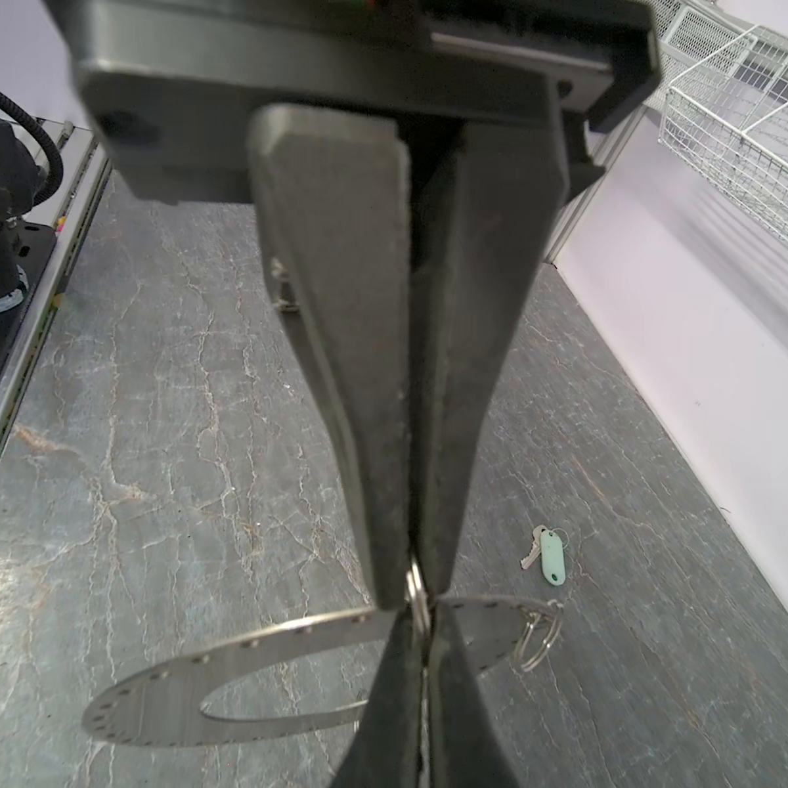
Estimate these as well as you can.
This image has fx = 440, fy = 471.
Operator: For alignment with the green-tagged key seen at (549, 555), would you move the gripper left or right?
Robot: right
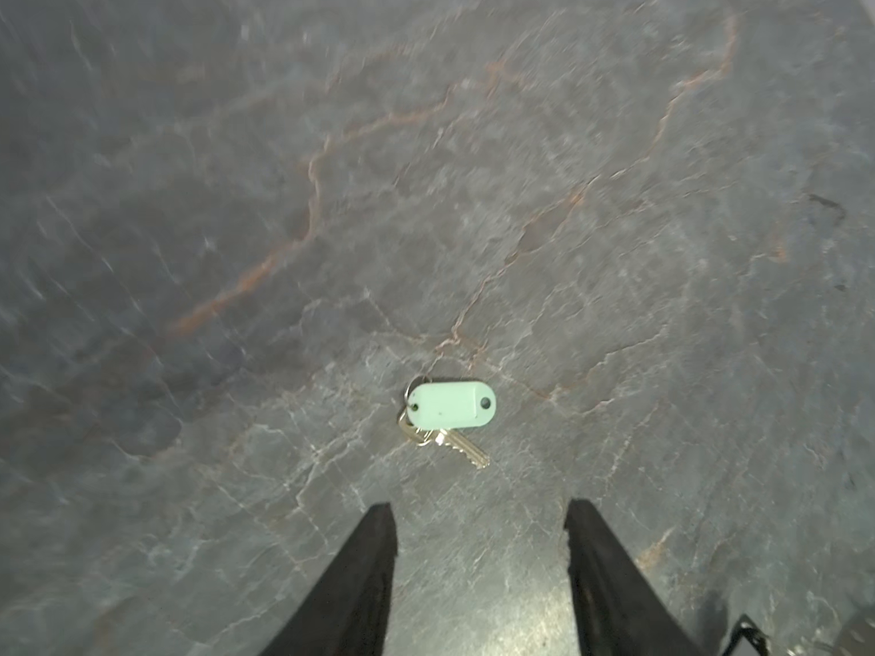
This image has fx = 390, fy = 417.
Operator: For alignment with the pale green oblong plastic tag seen at (452, 405), would you move the gripper left or right?
Robot: left
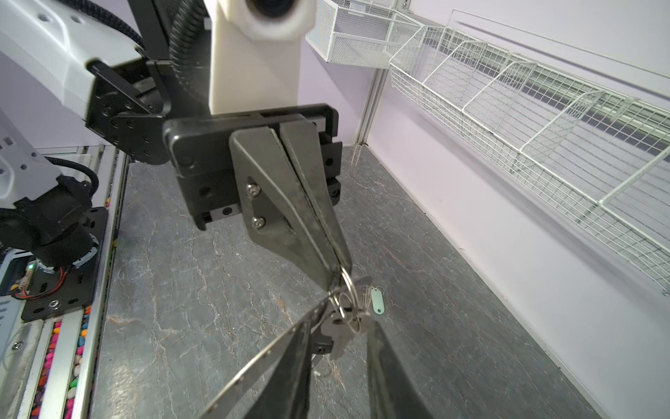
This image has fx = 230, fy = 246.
Operator: For alignment with the pale green tag, would you move the gripper left or right?
Robot: right
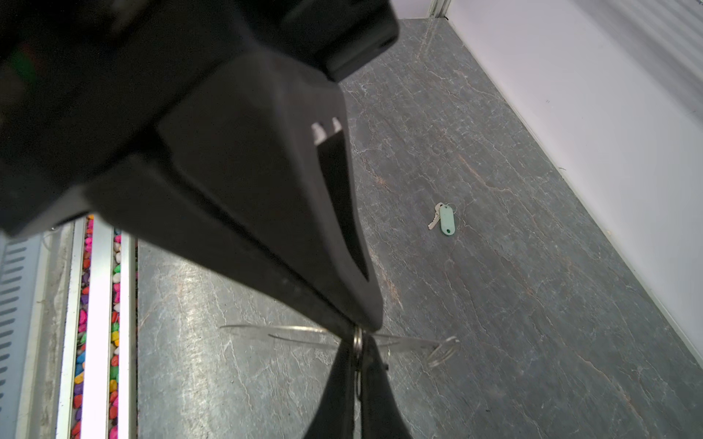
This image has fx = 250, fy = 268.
Operator: For alignment with the pale green tag seen at (447, 221), would you move the gripper left or right?
Robot: right
